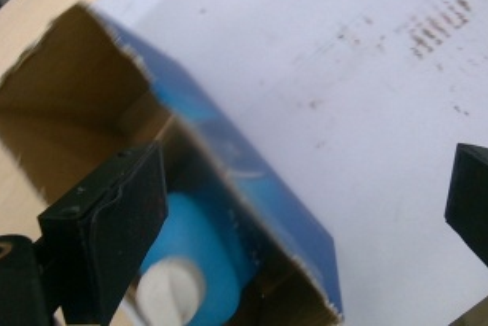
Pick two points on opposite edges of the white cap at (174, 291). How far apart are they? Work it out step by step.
Actual size ≈ 3.2 cm
Opposite edges: (137, 291), (204, 291)
Size in pixels = 204 − 137 = 67 px
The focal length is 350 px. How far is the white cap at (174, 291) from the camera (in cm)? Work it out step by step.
Distance = focal length × actual size / size in pixels = 350 × 3.2 / 67 = 16.7 cm
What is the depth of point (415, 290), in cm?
34.7
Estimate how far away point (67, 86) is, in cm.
26.6
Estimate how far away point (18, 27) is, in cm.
40.6
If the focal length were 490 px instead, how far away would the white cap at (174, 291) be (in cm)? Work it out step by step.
Distance = focal length × actual size / size in pixels = 490 × 3.2 / 67 = 23.4 cm
